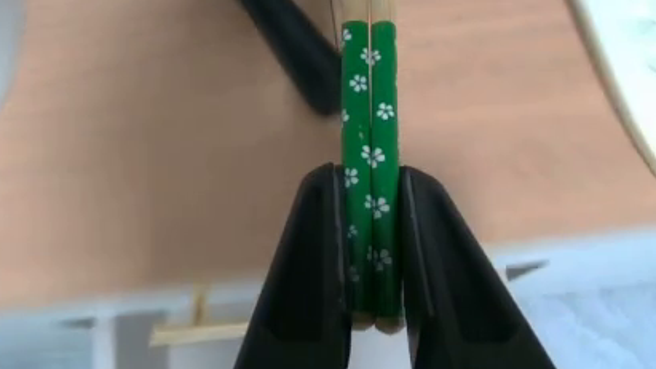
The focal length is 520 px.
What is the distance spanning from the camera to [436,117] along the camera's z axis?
0.20 metres

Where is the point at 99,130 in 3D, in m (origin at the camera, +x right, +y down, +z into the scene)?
(-0.087, -0.021, 0.201)

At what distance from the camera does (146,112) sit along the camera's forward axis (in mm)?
203

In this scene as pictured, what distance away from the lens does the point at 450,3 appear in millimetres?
215

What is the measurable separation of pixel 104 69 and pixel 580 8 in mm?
188

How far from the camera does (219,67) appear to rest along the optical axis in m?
0.21

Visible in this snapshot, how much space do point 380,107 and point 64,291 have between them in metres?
0.13

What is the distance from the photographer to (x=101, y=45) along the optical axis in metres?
0.21

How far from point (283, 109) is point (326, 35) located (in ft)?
0.12

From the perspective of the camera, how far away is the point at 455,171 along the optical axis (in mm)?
192

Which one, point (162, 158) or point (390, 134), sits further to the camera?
point (162, 158)

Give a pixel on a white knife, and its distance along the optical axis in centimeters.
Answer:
(637,29), 20.2 centimeters

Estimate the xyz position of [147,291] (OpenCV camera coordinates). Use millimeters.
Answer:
(-63, 37, 184)

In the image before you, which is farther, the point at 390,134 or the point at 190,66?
the point at 190,66

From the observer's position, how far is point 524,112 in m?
0.20

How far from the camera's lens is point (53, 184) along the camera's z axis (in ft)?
0.64

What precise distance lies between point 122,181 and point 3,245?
0.05 metres
